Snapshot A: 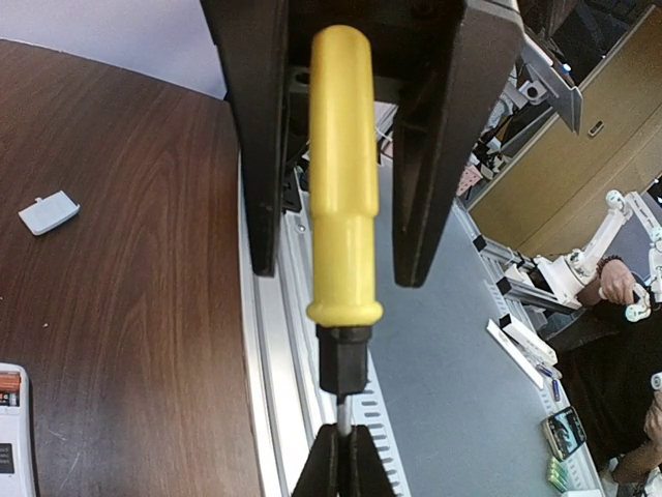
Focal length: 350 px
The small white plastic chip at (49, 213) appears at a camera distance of 22.0 cm.
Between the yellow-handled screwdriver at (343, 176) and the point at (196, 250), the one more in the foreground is the yellow-handled screwdriver at (343, 176).
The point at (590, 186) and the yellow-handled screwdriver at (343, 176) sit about 273.5 cm from each other.
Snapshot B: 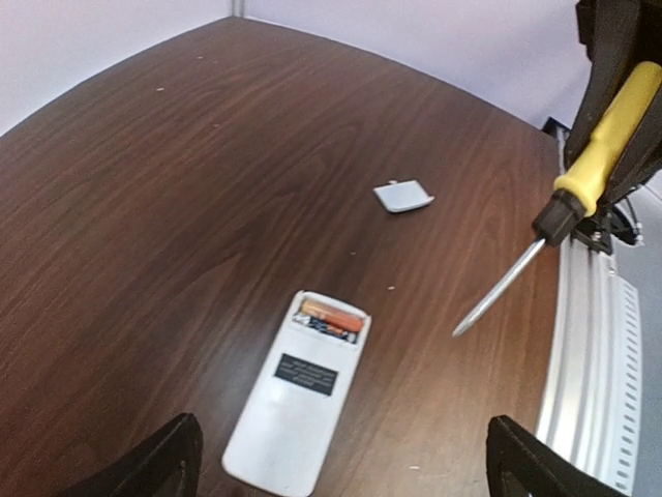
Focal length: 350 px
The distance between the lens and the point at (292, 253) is 27.4 cm.
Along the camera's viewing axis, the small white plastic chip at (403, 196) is 33.0 cm out.
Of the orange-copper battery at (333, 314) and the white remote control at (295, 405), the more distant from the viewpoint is the orange-copper battery.
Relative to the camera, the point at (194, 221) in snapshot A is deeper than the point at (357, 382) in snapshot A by 24.0 cm.
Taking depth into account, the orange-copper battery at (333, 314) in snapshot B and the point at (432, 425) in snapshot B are 10.3 cm apart.
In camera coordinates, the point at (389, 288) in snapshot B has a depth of 27.0 cm.
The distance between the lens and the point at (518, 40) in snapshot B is 45.4 cm.
